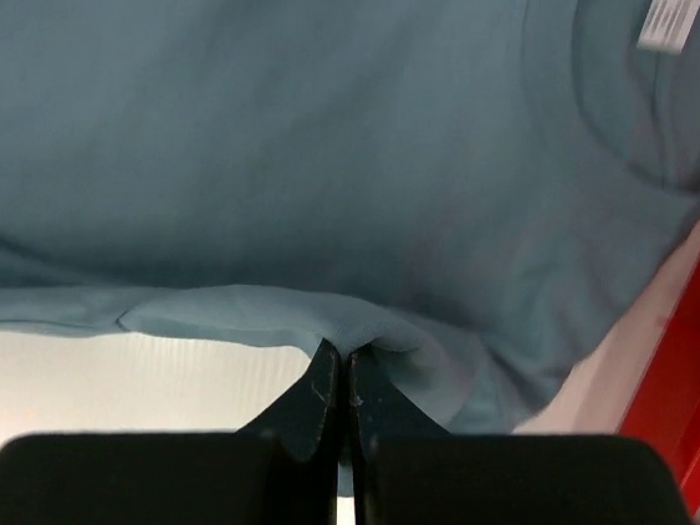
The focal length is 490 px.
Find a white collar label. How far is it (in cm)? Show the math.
Pixel: (673, 14)
Endpoints: (648, 10), (692, 27)
Span in the image = √((692 - 648)² + (27 - 10)²) = 47 px
Real span ≈ 2.3 cm
Distance from the camera = focal length × real span / span in the image = 490 × 2.3 / 47 = 24.0 cm
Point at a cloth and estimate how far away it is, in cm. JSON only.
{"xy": [328, 167], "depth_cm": 25.5}
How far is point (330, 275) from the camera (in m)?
0.272
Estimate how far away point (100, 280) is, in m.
0.271
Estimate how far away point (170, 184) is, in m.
0.258
